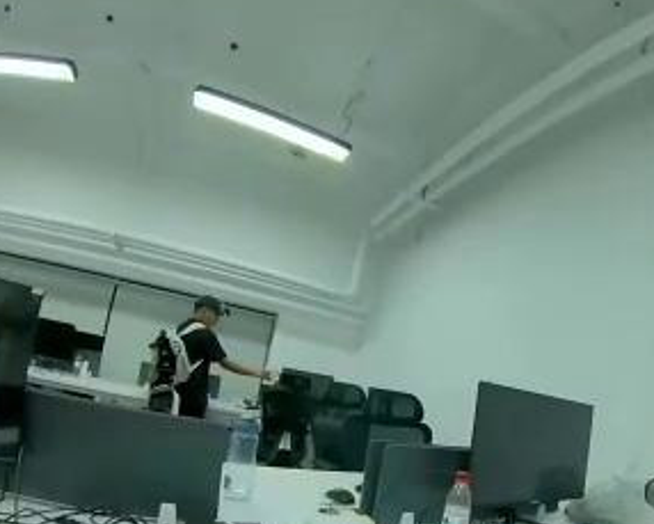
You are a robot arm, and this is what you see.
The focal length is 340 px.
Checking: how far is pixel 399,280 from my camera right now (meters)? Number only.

3.601

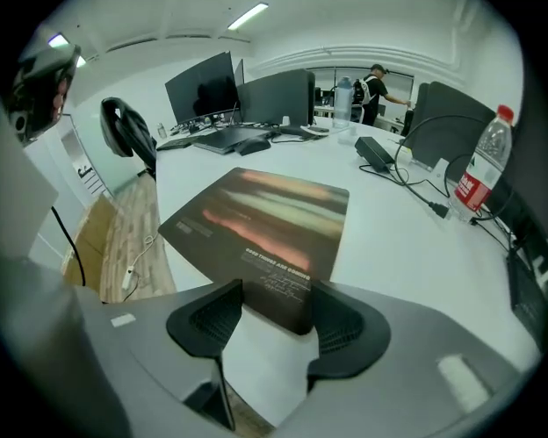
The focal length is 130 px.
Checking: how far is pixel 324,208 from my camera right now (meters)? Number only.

0.170

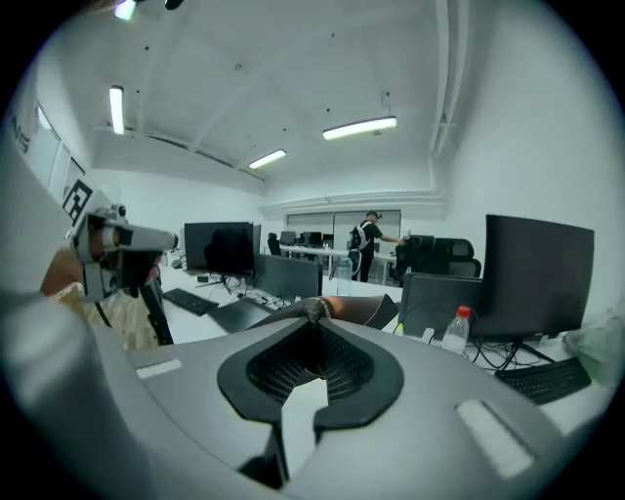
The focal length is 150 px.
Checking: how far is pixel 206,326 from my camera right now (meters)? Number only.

0.497

